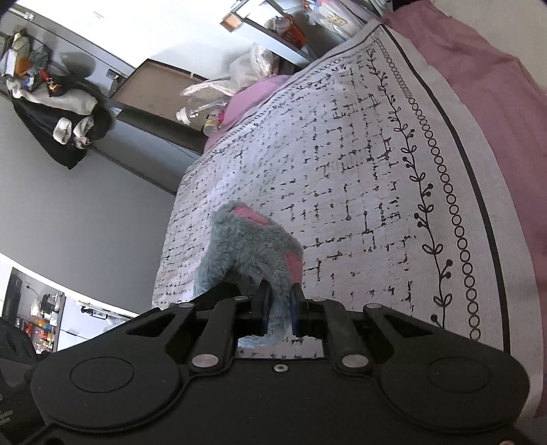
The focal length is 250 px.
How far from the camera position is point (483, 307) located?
0.146 m

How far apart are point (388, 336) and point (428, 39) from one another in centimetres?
42.7

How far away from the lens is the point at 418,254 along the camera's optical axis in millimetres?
205

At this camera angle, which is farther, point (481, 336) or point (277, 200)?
point (277, 200)

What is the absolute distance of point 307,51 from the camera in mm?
686

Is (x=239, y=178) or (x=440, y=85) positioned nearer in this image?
(x=440, y=85)

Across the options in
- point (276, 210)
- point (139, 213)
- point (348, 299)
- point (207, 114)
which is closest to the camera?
point (348, 299)

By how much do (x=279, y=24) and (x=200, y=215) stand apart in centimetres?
60.6

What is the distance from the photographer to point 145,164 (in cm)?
152.6

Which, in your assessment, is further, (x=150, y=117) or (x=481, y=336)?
(x=150, y=117)

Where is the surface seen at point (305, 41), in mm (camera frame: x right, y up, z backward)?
(76, 580, -651)

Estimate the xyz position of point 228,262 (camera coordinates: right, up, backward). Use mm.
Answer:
(-31, -21, -146)

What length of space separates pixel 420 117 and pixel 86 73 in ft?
4.947

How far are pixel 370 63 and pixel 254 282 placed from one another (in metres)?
0.411

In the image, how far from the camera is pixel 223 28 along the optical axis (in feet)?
2.585

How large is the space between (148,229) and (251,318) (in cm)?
173.2

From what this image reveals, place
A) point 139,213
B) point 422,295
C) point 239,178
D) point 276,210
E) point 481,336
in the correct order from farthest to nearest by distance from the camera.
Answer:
point 139,213 > point 239,178 > point 276,210 > point 422,295 > point 481,336

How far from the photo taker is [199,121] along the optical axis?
2.843 ft

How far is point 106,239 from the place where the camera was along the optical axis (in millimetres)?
1324

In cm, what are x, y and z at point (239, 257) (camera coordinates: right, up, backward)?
(-2.4, -1.8, -14.6)

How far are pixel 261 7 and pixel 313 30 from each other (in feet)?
0.740

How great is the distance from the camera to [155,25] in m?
0.732

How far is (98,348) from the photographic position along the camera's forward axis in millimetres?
50
